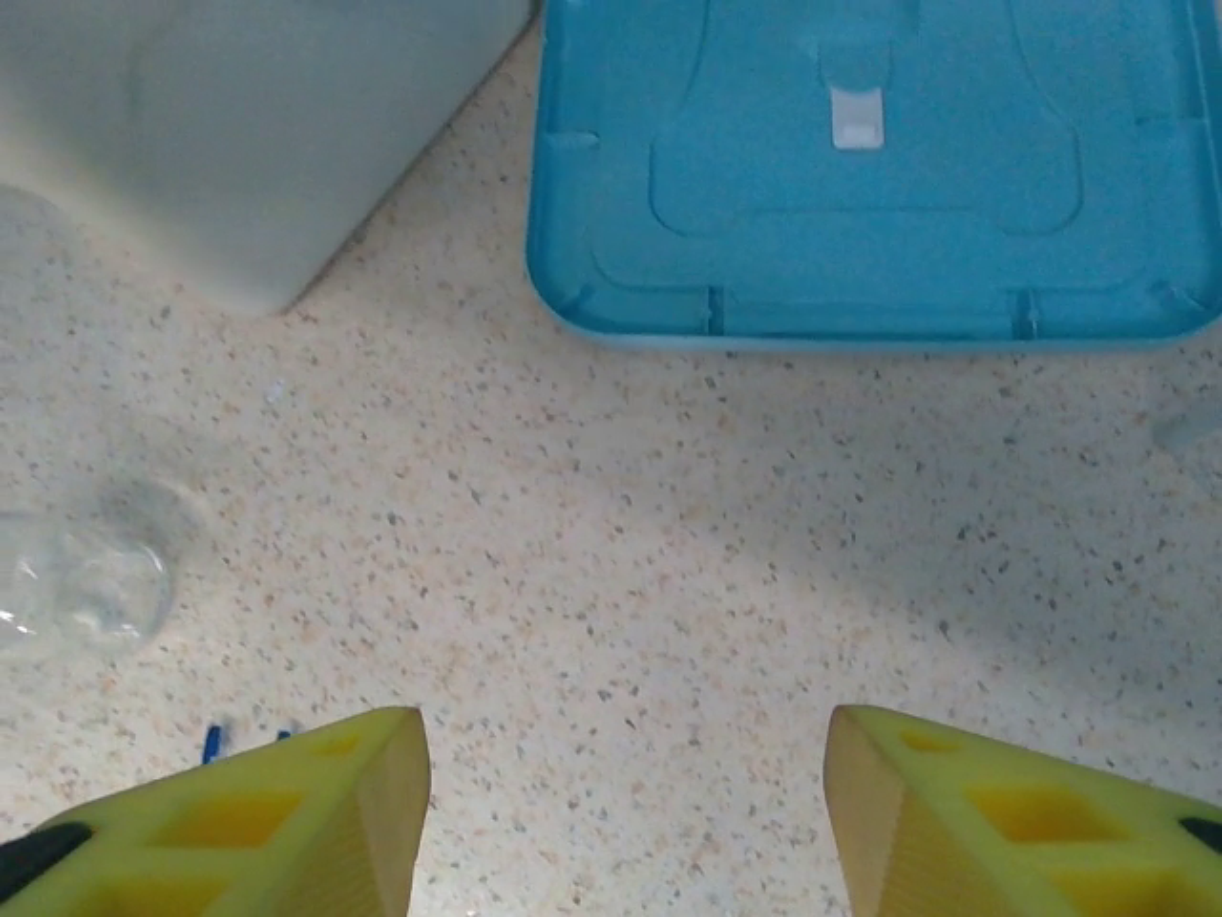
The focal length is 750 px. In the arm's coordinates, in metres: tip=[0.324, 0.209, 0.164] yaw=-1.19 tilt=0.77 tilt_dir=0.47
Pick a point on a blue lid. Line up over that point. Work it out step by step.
Blue lid: at (783, 172)
Going straight down, the gripper lands at: (668, 720)
Error right in the image: about 0.050 m
Error up in the image: about 0.195 m
Image right, in the arm's axes = (cos(yaw), sin(yaw)) = (cos(-1.19), sin(-1.19)) = (0.372, -0.928)
Image up, in the arm's axes = (-sin(yaw), cos(yaw)) = (0.928, 0.372)
Move = error right * image right + error up * image up = 0.050 * (0.372, -0.928) + 0.195 * (0.928, 0.372) = (0.200, 0.026) m
New position = tip + move = (0.324, 0.209) + (0.200, 0.026) = (0.524, 0.235) m
Distance to move = sqrt(0.200^2 + 0.026^2) = 0.202 m
Already lined up (within 0.02 m)? 0.202 >= 0.02, so no
